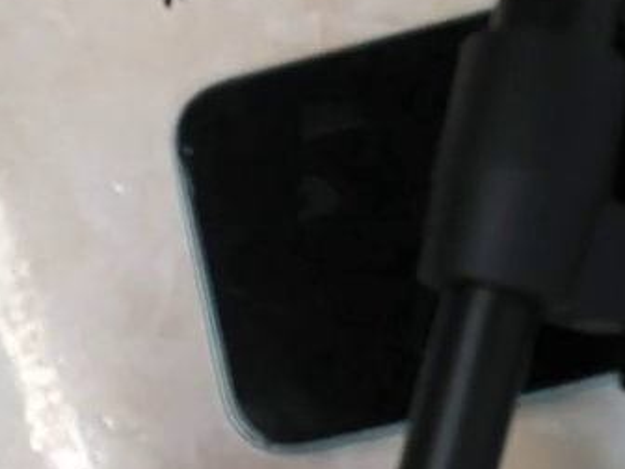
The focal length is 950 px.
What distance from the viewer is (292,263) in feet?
0.555

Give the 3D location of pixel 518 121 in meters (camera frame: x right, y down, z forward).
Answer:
(0.024, -0.013, 0.110)

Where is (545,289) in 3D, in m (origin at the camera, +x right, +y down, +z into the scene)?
(0.027, 0.006, 0.108)

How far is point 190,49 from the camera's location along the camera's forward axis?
0.186m

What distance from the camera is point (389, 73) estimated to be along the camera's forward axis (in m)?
0.175

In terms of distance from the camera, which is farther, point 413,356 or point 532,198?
point 413,356

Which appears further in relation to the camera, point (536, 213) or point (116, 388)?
point (116, 388)

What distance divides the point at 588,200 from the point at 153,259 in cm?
9.3

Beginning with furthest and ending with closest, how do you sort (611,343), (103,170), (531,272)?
(103,170), (611,343), (531,272)

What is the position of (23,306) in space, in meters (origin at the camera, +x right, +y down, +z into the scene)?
(-0.056, 0.014, 0.178)

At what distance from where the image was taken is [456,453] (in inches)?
4.23

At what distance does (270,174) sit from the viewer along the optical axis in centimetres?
17.3

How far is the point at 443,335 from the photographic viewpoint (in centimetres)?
11.2

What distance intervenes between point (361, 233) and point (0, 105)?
0.079 m

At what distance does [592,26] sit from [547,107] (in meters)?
0.014

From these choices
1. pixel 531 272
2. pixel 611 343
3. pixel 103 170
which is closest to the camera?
pixel 531 272

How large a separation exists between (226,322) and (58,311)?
0.035 meters

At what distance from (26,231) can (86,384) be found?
33 millimetres

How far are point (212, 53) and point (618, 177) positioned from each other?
0.081 m

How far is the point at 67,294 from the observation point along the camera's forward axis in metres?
0.178

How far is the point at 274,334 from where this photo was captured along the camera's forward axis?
167 millimetres

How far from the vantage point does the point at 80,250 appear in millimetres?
179

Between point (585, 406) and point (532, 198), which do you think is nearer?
point (532, 198)
